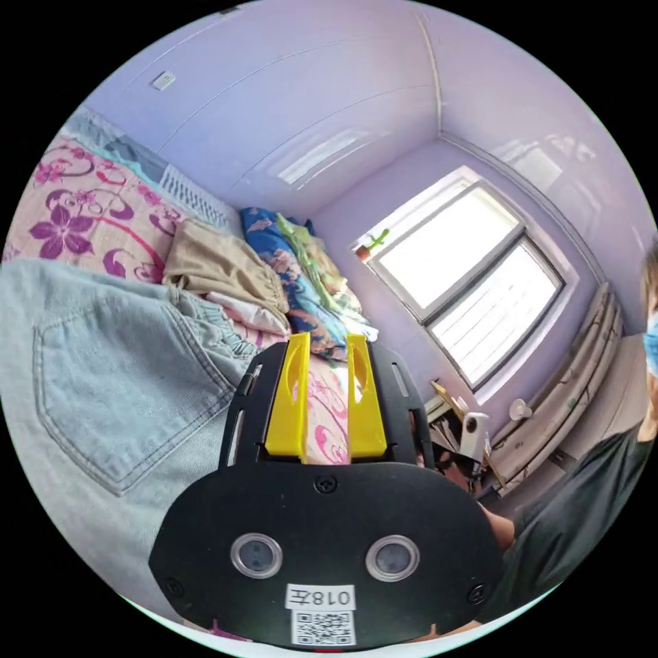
Q: Would point (242, 240) be farther from the viewpoint than point (371, 225)? (yes/no)
A: No.
Q: If I'm looking through this camera, how far away is point (478, 345)?
A: 4.6 feet.
Q: Tell me the distance from the viewpoint to point (227, 282).
A: 1.3 feet.
Q: Depth reading at point (371, 201)?
A: 4.8 feet.
